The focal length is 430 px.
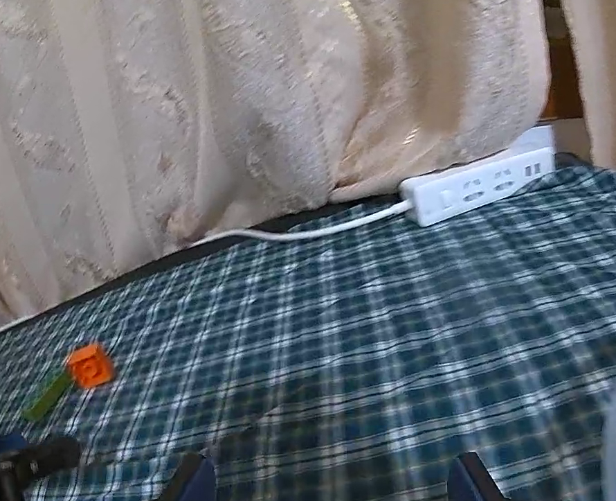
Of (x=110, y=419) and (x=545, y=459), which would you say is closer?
(x=545, y=459)

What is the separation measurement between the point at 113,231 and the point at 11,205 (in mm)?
166

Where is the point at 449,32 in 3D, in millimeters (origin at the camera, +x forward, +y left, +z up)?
(356, -127, 215)

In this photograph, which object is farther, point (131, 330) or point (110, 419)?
point (131, 330)

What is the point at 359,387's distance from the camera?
0.244m

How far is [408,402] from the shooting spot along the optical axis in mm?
219

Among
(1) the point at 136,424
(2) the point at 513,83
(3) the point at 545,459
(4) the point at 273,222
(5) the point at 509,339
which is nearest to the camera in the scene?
(3) the point at 545,459

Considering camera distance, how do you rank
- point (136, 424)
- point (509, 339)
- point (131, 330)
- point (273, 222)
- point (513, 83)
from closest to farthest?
point (509, 339)
point (136, 424)
point (513, 83)
point (131, 330)
point (273, 222)

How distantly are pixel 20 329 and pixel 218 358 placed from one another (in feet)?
1.550

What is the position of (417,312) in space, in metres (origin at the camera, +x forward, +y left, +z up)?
(0.292, -0.077, -0.043)

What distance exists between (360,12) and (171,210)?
0.327 m

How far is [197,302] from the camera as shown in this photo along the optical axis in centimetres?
41.6

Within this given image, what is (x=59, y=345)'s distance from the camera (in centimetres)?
45.4

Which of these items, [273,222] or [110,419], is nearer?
[110,419]

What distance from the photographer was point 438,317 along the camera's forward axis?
0.918 ft

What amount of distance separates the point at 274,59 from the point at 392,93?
158mm

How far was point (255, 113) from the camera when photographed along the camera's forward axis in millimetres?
409

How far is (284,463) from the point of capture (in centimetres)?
20.8

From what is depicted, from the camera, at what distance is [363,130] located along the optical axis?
48.2 centimetres

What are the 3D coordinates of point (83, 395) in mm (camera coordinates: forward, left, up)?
(334, 208, -120)

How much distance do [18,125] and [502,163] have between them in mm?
569

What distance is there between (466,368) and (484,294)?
0.245 ft

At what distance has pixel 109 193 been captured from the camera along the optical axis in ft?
1.697
